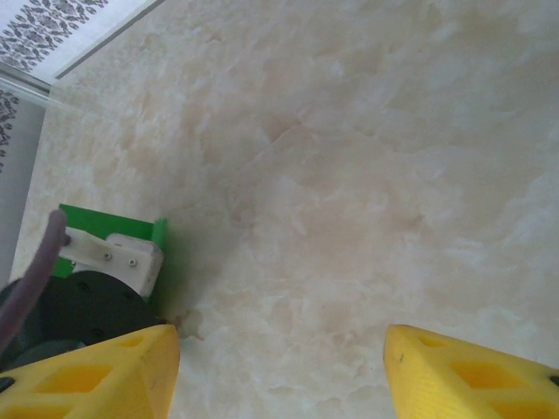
Gripper needs to go left or right to reach the green paper @ (118, 225)?
Answer:
Looks like left.
How far does the camera sit from the green paper @ (118, 225)? In inches, please.
Answer:
Somewhere near 12.4 inches.
